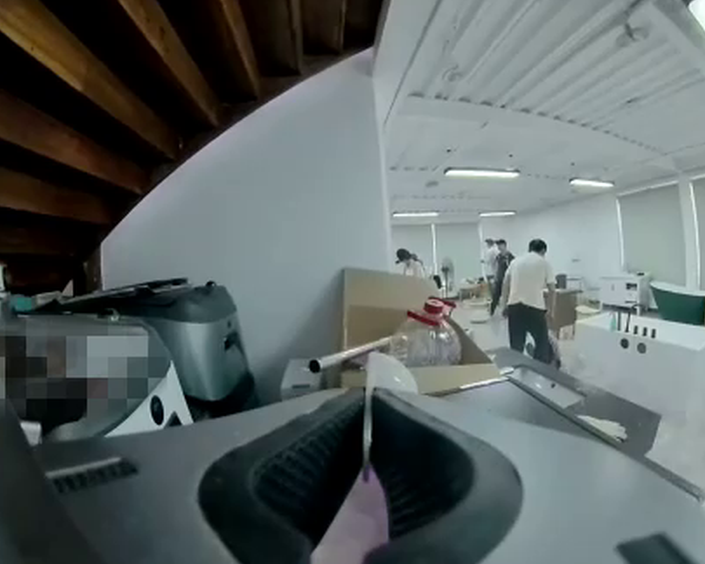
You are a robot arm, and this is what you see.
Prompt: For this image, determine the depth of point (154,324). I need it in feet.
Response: 2.6 feet

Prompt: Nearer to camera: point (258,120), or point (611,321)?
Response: point (258,120)

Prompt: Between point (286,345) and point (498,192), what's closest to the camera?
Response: point (286,345)

